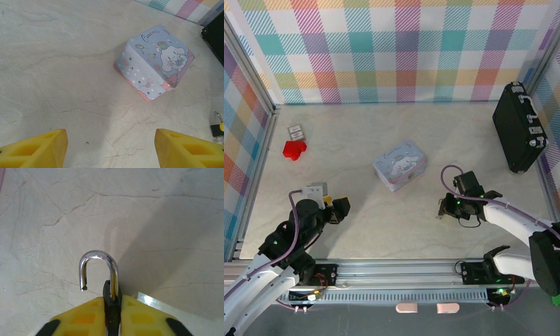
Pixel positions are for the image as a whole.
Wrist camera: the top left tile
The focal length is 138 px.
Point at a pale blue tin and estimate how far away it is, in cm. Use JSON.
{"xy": [154, 63], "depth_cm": 26.7}
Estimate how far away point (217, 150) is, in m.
0.063
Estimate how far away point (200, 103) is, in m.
0.386
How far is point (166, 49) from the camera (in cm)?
31.2
